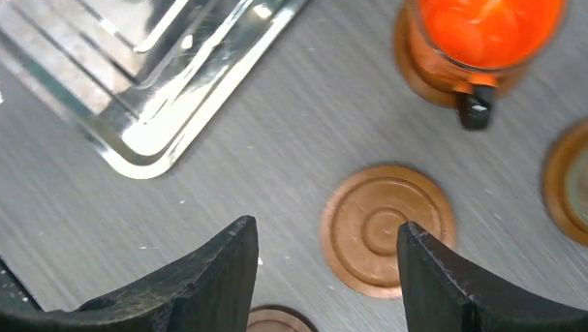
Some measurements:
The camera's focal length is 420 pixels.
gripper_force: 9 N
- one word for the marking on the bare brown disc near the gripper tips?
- rings
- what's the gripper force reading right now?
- The gripper force is reading 9 N.
- What is the distance between the camera and the coaster at pixel (564, 167)?
- 0.302 m.
- Who is nearer to the camera, the point at (136, 241) or the point at (479, 242)?
- The point at (479, 242).
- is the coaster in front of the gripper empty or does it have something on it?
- empty
- From this vantage point, how far off is the point at (171, 52)?
- 0.372 m.
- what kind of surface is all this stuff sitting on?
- It's all on a flat grey surface with pale, worn-looking specks.
